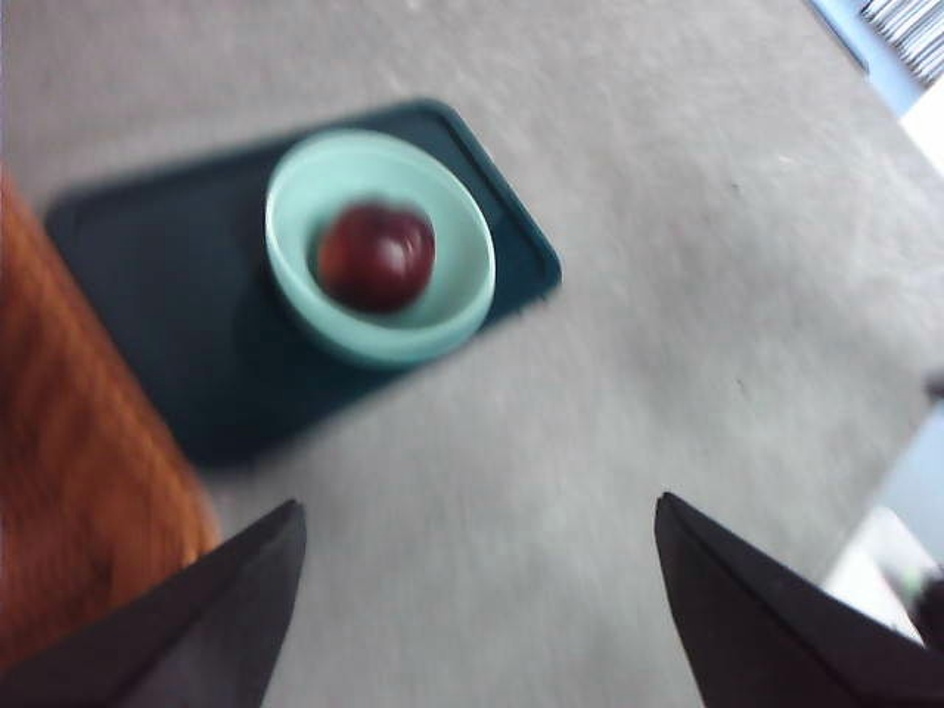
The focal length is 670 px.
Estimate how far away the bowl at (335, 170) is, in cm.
36.2
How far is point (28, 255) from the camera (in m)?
0.268
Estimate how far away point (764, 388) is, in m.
0.507
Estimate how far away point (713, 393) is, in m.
0.482
